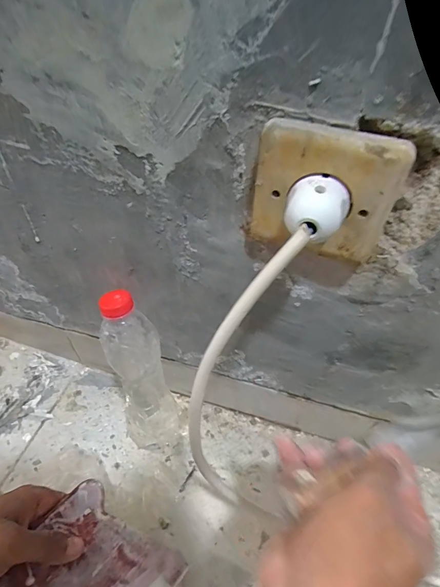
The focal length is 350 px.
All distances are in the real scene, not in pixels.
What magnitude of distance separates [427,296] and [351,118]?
137 millimetres

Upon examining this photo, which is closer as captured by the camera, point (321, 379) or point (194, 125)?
point (194, 125)

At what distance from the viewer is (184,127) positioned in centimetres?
21.6

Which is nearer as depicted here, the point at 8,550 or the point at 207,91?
the point at 207,91

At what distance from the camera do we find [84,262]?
345 millimetres

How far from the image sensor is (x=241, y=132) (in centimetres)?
20.4

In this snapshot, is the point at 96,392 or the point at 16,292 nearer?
the point at 16,292

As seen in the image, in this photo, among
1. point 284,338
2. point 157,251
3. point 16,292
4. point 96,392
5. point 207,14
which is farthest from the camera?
point 96,392

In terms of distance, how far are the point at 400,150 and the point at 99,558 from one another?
38.3 cm

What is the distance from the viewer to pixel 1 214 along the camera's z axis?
327mm

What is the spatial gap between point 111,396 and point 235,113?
422mm

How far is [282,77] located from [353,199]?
7.5 centimetres

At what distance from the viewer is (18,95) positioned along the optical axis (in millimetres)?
232

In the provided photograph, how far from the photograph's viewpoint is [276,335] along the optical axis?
0.332m

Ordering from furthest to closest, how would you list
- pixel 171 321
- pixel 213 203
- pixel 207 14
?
pixel 171 321
pixel 213 203
pixel 207 14

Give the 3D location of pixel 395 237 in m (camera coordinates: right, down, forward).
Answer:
(0.112, -0.036, 0.225)

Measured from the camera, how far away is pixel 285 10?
0.525ft

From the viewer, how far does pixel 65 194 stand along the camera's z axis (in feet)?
0.936

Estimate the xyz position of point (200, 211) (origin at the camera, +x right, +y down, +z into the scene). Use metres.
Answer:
(-0.014, -0.060, 0.255)

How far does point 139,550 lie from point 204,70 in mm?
381

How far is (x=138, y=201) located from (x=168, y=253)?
50 mm

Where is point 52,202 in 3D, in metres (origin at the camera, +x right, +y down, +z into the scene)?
(-0.142, -0.077, 0.298)

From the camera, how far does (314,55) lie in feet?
0.555
